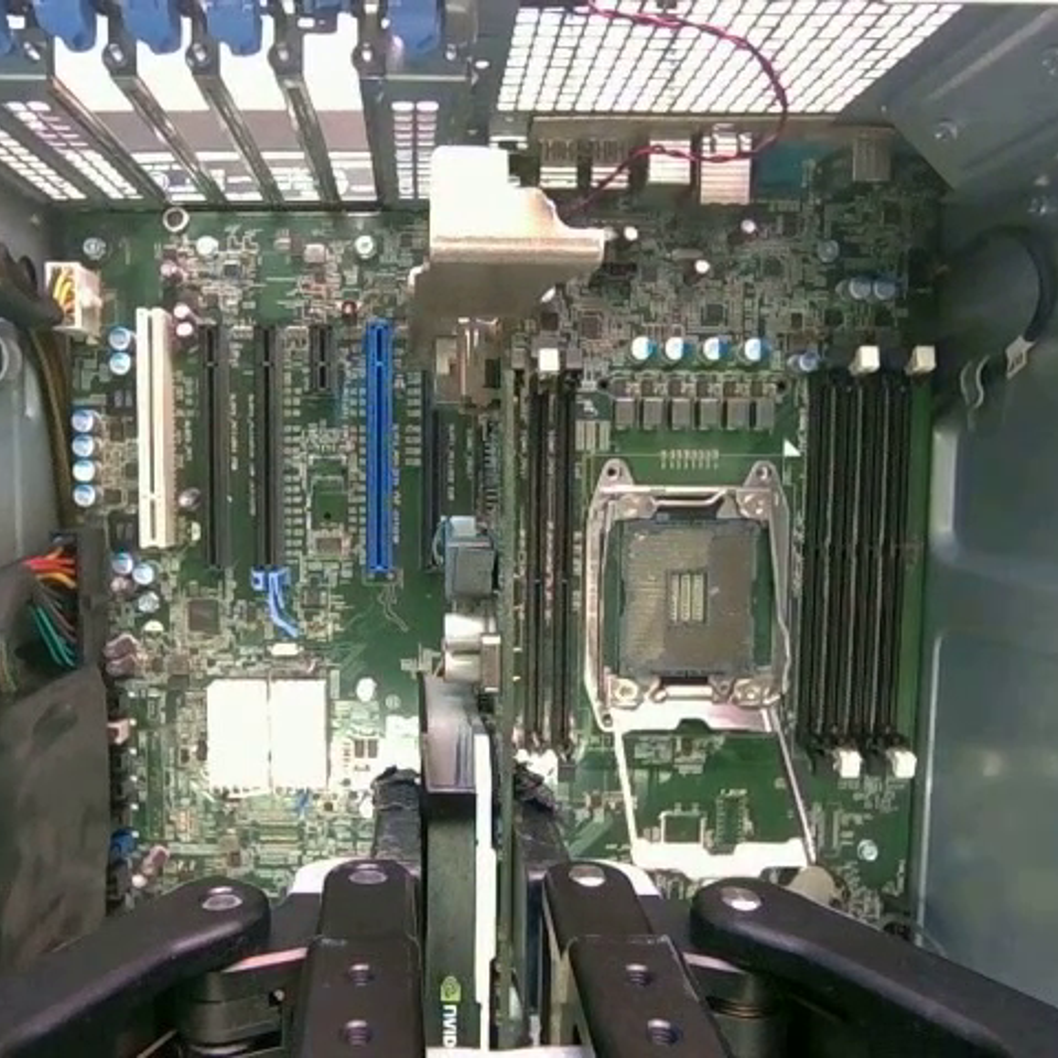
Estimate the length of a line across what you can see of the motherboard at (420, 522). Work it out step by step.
Actual size ~ 31.5 cm
Opposite edges: (82, 512), (922, 539)
Apparent size = sqrt((922 - 82)**2 + (539 - 512)**2) = 840 px
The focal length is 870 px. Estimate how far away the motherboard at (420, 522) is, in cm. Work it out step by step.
Depth = focal length * actual size / apparent size = 870 * 31.5 / 840 = 32.6 cm
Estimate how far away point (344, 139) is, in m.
0.254
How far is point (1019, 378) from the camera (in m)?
0.279
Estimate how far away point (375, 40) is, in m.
0.209
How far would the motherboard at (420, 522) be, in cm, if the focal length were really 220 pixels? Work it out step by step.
Depth = focal length * actual size / apparent size = 220 * 31.5 / 840 = 8.2 cm
